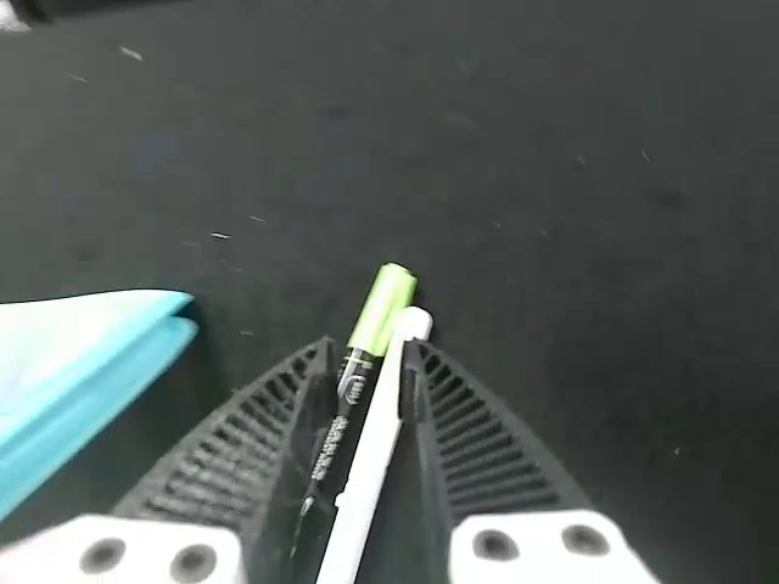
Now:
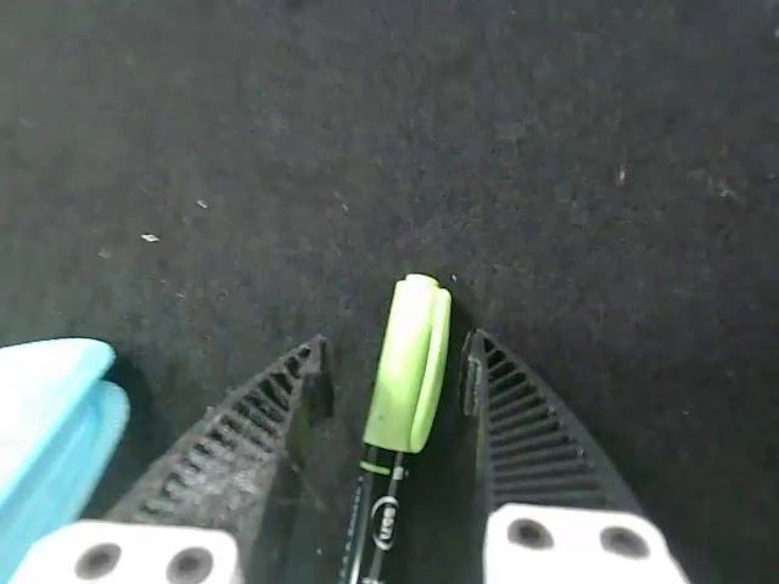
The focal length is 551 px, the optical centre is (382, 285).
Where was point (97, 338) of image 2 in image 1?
[174, 293]
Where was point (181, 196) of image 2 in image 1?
[242, 211]
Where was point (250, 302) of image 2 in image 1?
[280, 273]
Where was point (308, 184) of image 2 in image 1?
[325, 208]
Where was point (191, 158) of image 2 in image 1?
[251, 190]
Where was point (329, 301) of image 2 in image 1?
[331, 273]
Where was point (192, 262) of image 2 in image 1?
[245, 250]
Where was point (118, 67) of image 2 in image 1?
[205, 132]
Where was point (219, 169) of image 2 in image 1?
[269, 197]
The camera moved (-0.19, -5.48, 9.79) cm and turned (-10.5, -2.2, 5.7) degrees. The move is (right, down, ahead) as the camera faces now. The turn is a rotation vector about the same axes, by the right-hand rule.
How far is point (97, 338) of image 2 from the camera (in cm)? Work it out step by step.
Same point in image 1: (174, 293)
Lens distortion: small
Without the rotation = (174, 293) rotated by (10.5, 2.2, -5.7) degrees = (193, 212)
Disparity in y = 212 - 338 = -126 px
Pixels from centre = 212 - 285 = -73 px
Depth = (focal length * move down - pixels from centre * move ahead) / disparity = (551 * (-5.48) - (-73) * 9.79) / (-126) = (-3019.48 - (-714.67)) / (-126) = -2304.81 / (-126) = 18.3 cm
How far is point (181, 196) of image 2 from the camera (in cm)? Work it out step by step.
Same point in image 1: (242, 211)
Lens distortion: small
Without the rotation = (242, 211) rotated by (10.5, 2.2, -5.7) degrees = (247, 120)
Disparity in y = 120 - 196 = -76 px
Pixels from centre = 120 - 285 = -165 px
Depth = (focal length * move down - pixels from centre * move ahead) / disparity = (551 * (-5.48) - (-165) * 9.79) / (-76) = (-3019.48 - (-1615.35)) / (-76) = -1404.13 / (-76) = 18.5 cm
